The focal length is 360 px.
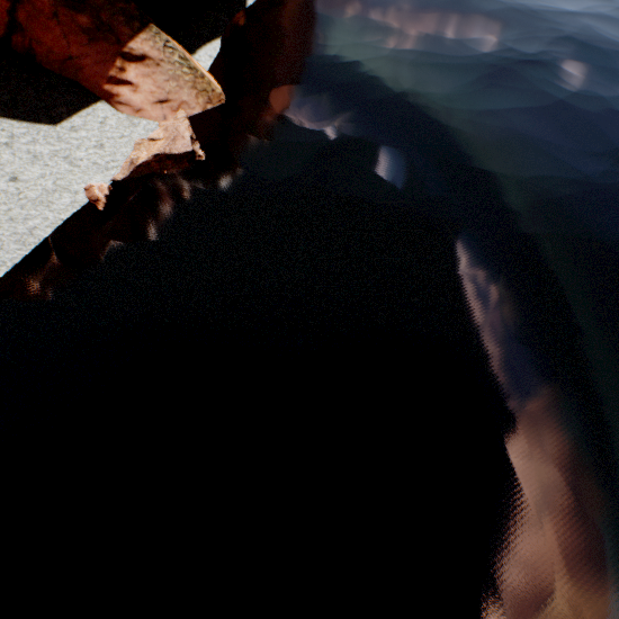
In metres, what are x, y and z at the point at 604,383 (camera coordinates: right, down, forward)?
(6.70, 1.64, 8.00)

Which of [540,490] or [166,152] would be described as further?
[166,152]

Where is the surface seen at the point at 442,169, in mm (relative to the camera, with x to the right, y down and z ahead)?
(4425, -4653, 11538)

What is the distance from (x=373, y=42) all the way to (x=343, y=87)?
4507 millimetres

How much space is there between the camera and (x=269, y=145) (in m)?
11.6

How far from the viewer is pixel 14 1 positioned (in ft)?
34.5

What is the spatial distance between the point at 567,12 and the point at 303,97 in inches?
726

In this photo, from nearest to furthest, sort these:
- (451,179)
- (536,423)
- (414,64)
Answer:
1. (536,423)
2. (451,179)
3. (414,64)

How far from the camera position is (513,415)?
24.7 feet

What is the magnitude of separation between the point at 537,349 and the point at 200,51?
1598cm

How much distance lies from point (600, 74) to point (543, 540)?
1980 centimetres

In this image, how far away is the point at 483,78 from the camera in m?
14.9

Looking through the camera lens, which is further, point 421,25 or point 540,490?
point 421,25

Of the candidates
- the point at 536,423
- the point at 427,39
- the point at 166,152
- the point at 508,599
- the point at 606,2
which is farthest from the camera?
the point at 606,2

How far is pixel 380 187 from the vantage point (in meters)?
10.9

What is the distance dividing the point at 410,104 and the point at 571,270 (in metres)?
8.48

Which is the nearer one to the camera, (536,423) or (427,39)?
(536,423)

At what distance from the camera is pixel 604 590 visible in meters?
6.12

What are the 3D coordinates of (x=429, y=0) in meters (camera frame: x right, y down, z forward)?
(6.64, -17.07, 18.90)

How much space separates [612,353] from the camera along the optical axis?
8.39 meters

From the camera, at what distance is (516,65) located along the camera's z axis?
15.6m

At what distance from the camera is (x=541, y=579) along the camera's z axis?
6164mm

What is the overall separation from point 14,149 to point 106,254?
13.7 ft
